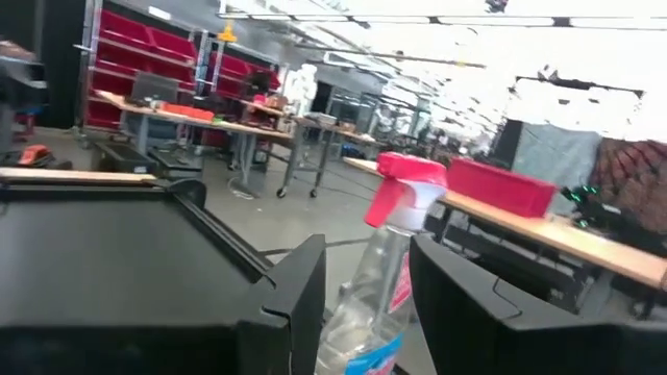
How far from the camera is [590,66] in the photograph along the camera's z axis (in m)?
3.43

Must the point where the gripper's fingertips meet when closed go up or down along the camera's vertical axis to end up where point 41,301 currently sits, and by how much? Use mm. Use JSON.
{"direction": "down", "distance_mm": 108}

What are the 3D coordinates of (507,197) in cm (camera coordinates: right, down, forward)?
(97.4, 4.4, 190.4)

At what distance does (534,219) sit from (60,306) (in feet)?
6.84

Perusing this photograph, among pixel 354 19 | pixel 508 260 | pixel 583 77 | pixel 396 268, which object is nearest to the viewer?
pixel 396 268

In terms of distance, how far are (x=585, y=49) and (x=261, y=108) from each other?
3.48 meters

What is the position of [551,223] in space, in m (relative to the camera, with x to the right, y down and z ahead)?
(1.246, 0.194, 1.923)

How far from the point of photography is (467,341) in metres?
0.07

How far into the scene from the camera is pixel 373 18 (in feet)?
15.16

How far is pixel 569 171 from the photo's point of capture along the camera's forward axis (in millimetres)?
2680

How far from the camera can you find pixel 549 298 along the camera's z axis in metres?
2.00

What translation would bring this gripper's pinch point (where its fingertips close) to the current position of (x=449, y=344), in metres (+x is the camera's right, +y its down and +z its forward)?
(0.016, 0.017, -0.033)

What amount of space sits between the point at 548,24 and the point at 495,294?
14.520ft

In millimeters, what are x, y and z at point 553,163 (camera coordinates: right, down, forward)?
(1800, -220, 2752)

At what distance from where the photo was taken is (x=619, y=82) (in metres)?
3.31

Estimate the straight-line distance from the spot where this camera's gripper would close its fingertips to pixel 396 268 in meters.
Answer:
0.17

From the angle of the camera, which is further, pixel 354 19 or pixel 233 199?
pixel 354 19

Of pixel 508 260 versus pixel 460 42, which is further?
pixel 460 42

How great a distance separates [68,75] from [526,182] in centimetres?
450.2

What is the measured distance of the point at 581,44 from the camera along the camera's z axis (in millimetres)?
3444

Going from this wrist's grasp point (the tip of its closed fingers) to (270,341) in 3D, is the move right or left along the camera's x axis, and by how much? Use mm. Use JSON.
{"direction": "left", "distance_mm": 21}

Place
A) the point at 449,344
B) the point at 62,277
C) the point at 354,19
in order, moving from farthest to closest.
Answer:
1. the point at 354,19
2. the point at 62,277
3. the point at 449,344

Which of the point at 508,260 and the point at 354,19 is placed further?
the point at 354,19

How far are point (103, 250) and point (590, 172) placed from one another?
122.81 inches

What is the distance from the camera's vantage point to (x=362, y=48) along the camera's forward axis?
16.701ft

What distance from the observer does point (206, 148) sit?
4.58 metres

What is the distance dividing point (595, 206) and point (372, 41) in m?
3.77
